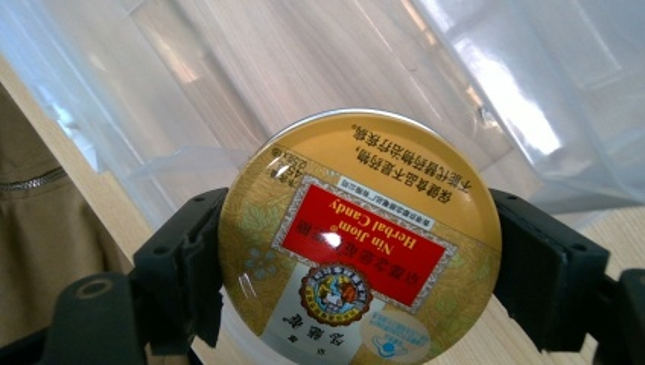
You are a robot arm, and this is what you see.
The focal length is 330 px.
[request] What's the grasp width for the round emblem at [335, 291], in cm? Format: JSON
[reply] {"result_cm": 1.5}
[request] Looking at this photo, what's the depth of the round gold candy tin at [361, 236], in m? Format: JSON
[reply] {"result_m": 0.071}
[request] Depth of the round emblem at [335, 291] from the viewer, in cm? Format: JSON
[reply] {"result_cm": 7.4}
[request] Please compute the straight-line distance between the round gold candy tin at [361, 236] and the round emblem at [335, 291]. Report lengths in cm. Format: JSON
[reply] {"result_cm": 1.4}
